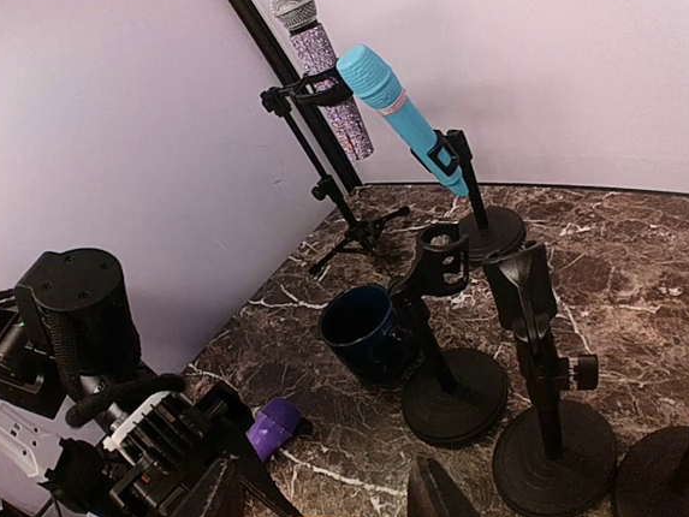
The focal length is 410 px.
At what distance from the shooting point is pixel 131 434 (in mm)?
136

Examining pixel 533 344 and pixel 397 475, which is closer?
pixel 533 344

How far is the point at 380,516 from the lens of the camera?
33.3 centimetres

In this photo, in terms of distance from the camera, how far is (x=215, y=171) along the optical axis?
2.411 feet

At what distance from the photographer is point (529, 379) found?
220 mm

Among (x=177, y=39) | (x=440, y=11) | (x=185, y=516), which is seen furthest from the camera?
(x=177, y=39)

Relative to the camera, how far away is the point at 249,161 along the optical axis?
780 millimetres

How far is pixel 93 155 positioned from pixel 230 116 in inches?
10.76

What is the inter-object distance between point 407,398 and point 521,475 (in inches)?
5.87

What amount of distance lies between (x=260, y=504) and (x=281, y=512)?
9.71 inches

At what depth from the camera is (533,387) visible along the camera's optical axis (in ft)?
0.732

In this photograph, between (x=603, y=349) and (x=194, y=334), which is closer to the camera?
(x=603, y=349)

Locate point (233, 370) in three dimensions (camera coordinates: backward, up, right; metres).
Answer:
(-0.608, -0.174, -0.171)

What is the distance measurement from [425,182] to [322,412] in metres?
0.491

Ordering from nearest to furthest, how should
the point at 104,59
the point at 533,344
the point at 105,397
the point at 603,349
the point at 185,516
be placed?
the point at 185,516, the point at 105,397, the point at 533,344, the point at 603,349, the point at 104,59

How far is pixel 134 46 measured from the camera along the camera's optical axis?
592mm

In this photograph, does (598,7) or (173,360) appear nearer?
(598,7)

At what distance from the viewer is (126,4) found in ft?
1.859

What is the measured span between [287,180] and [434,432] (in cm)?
61.7

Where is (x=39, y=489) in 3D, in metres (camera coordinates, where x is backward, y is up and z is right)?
(-0.534, -0.432, -0.567)

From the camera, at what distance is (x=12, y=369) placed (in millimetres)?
210

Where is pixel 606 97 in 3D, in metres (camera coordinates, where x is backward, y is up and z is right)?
(-0.442, 0.212, 0.347)

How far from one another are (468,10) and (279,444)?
0.609 m
